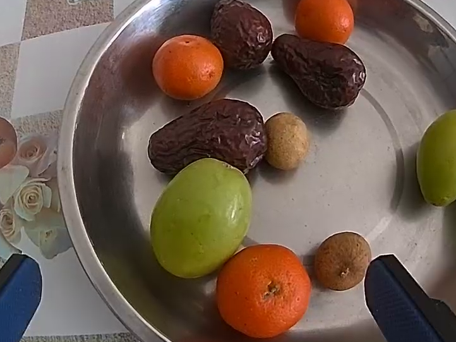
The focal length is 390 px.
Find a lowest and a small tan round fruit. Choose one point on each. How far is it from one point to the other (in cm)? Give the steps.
Lowest: pixel (206, 136), depth ≈ 17.0 cm
Small tan round fruit: pixel (287, 141), depth ≈ 17.9 cm
Offset across the image ≈ 3.8 cm
Depth offset = 17.9 - 17.0 = 0.9 cm
Distance = √(offset across the image² + depth offset²) = √(3.8² + 0.9²) = 3.9 cm
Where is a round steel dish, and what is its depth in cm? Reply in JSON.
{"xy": [442, 42], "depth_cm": 19.3}
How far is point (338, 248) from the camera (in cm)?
15.6
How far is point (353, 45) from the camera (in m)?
0.221
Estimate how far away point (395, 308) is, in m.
0.084
